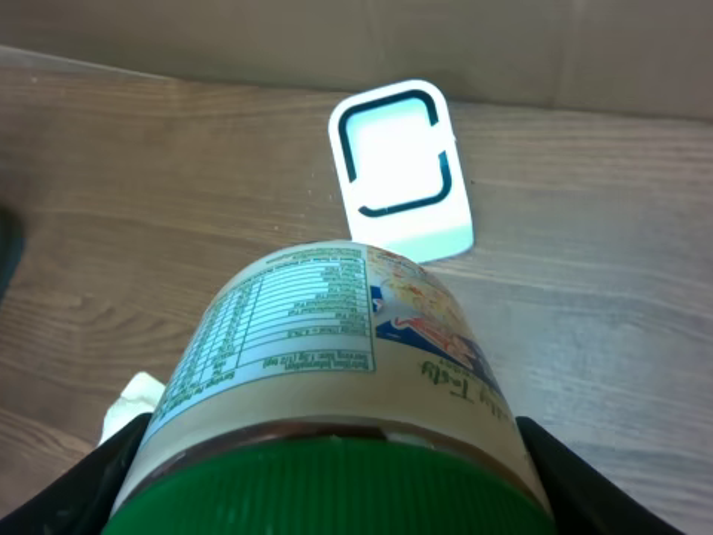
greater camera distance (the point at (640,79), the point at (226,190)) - The point at (226,190).
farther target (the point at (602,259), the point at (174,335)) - The point at (174,335).
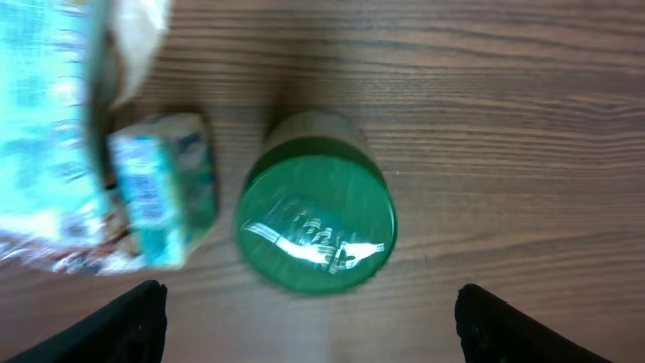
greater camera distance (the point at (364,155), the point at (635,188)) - The point at (635,188).
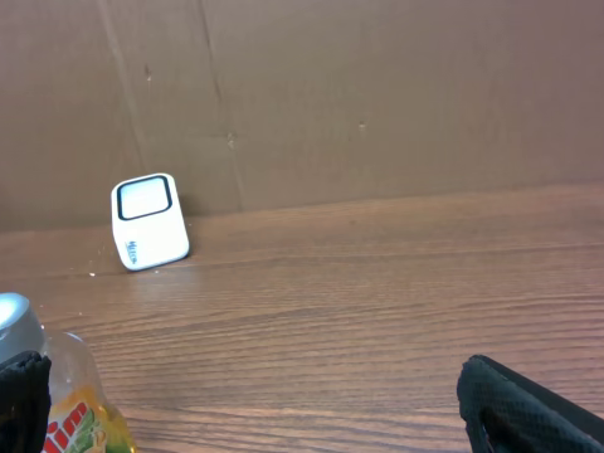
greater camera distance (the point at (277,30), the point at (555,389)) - The point at (277,30).
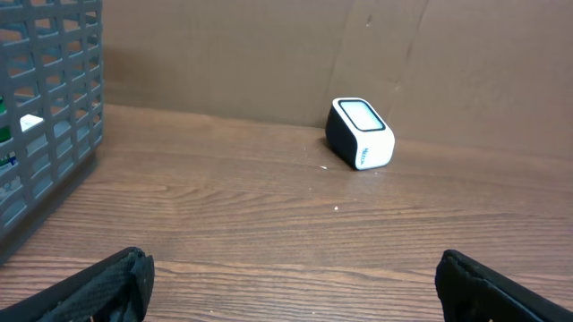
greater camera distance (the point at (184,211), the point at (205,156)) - The point at (205,156).
